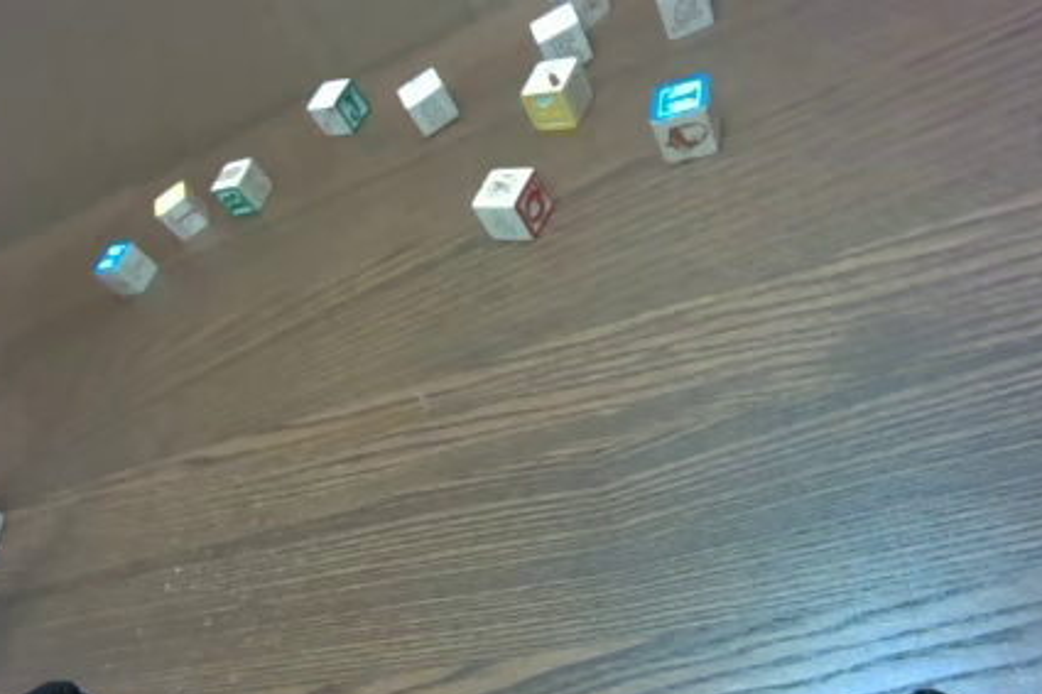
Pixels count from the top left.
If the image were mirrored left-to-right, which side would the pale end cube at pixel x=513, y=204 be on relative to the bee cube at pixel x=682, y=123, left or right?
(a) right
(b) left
a
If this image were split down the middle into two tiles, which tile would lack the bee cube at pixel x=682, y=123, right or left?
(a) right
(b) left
b
